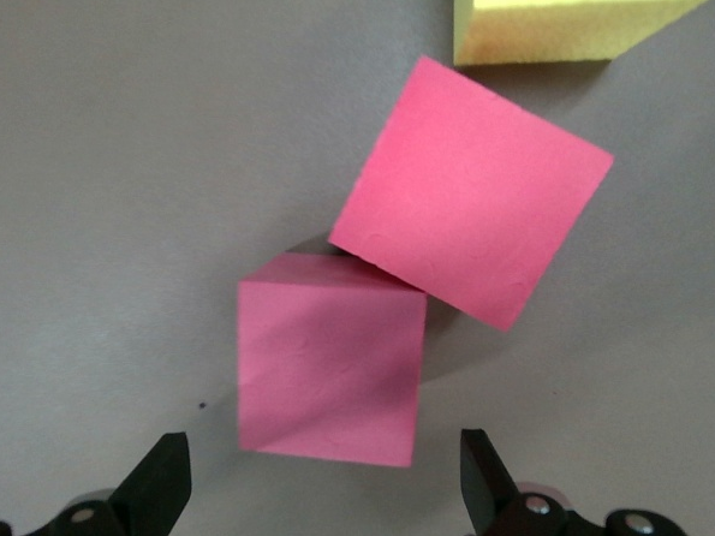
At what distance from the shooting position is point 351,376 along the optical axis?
143mm

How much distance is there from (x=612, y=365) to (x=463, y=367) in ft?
0.208

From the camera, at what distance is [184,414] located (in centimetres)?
22.5

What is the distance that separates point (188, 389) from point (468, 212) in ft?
0.530

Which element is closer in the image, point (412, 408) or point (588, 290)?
point (412, 408)

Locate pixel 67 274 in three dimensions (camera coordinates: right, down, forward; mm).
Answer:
(-137, 3, 218)

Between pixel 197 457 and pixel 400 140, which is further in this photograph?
pixel 197 457

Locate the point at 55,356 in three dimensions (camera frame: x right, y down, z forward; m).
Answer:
(-0.149, 0.044, 0.227)

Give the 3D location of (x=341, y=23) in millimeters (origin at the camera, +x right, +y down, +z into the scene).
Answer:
(-6, -98, 186)

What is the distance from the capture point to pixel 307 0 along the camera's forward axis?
0.608 feet

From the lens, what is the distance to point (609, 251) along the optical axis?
191 millimetres

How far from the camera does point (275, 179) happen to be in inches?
7.86

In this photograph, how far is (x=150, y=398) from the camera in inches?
8.87

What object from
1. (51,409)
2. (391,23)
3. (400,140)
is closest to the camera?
(400,140)

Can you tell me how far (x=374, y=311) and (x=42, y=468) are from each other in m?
0.217

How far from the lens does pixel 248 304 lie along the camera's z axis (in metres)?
0.143

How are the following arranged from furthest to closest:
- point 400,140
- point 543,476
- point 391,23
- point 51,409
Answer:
point 51,409
point 543,476
point 391,23
point 400,140

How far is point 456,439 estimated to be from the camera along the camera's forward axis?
0.698 ft

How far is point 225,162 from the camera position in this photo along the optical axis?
20.1 cm

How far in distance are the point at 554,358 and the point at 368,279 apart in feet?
0.332

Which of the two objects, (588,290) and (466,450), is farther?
(588,290)

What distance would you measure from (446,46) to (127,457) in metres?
0.243

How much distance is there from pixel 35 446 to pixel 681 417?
311 millimetres
